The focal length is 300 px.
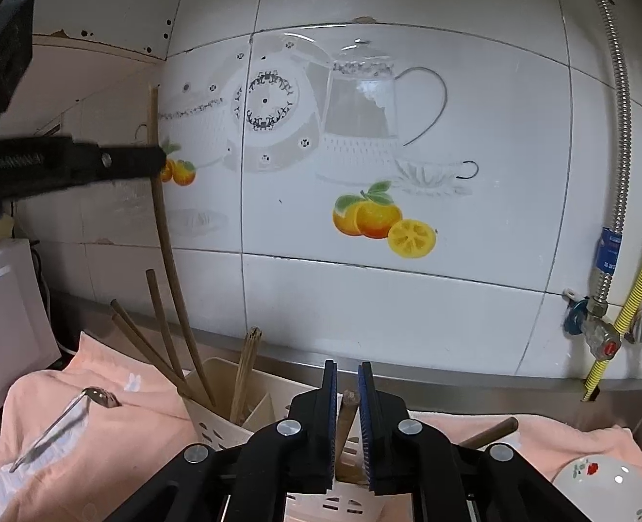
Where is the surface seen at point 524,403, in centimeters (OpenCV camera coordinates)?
(23.7, 16.1, 25.9)

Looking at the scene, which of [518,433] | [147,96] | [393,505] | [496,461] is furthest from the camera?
[147,96]

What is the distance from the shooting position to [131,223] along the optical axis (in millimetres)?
351

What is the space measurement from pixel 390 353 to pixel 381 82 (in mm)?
278

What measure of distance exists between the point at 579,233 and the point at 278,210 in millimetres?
313

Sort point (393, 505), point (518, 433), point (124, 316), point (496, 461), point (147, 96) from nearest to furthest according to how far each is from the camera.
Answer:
point (496, 461) < point (124, 316) < point (393, 505) < point (518, 433) < point (147, 96)

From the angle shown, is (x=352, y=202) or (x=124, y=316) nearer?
(x=124, y=316)

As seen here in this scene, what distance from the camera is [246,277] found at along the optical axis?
1.075ft

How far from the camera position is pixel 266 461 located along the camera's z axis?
0.060 metres

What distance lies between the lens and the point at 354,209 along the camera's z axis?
277mm

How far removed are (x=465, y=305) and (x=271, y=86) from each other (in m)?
0.295

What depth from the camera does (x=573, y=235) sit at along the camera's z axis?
222 mm

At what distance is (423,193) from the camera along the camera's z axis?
0.257 meters

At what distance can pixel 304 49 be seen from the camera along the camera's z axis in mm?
243

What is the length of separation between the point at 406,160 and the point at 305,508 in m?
0.333

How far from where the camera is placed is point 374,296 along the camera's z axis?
297mm

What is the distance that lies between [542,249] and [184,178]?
1.286ft

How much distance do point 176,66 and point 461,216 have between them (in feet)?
1.196

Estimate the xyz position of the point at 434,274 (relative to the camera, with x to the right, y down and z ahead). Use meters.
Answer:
(0.109, 0.011, 0.275)

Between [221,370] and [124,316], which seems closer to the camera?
[124,316]

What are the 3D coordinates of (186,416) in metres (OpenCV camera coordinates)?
(-0.184, 0.199, 0.328)

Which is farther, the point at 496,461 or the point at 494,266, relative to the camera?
the point at 494,266

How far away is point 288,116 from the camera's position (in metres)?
0.267
